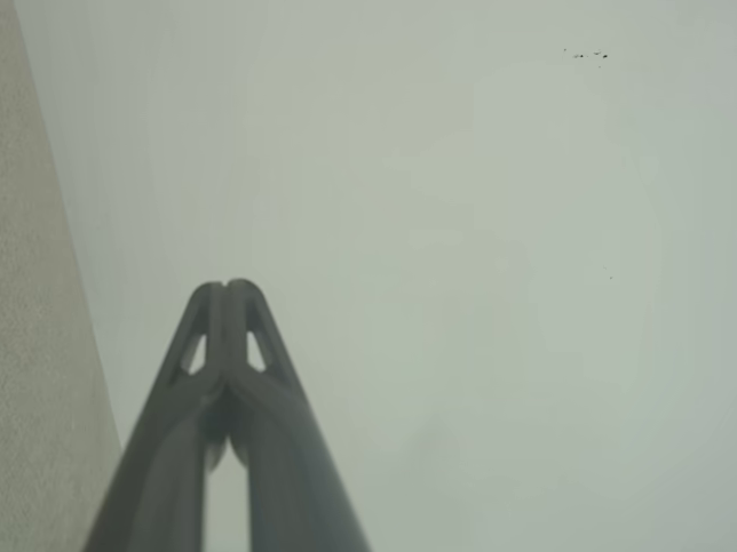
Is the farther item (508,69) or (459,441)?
(459,441)

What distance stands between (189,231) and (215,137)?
131mm

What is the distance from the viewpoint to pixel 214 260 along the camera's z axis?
2.307 feet

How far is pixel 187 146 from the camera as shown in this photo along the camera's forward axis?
0.601m

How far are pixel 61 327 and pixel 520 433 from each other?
30.38 inches

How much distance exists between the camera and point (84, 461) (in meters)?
0.403

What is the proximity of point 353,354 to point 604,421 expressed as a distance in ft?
1.342

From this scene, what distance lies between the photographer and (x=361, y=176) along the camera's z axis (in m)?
0.671

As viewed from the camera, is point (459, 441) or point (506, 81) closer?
point (506, 81)

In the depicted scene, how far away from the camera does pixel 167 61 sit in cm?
54.0

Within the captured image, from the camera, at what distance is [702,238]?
0.825 meters

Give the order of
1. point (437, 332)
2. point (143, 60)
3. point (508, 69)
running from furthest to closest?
point (437, 332) > point (508, 69) > point (143, 60)

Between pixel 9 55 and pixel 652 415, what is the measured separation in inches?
38.66

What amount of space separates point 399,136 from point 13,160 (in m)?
0.444

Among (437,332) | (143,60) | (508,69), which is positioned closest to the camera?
(143,60)

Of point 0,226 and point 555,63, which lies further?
point 555,63

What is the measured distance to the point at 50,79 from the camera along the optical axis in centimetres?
52.4

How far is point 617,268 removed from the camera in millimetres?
832

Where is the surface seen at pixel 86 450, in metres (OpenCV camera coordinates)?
(-0.219, 0.139, 0.409)

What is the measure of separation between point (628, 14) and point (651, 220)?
27.8 centimetres

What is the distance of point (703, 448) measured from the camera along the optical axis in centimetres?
98.8

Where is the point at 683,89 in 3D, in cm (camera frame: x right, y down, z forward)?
(34.3, -20.7, 68.3)

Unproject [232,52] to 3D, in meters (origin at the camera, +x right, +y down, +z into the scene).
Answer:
(-0.137, -0.230, 0.551)
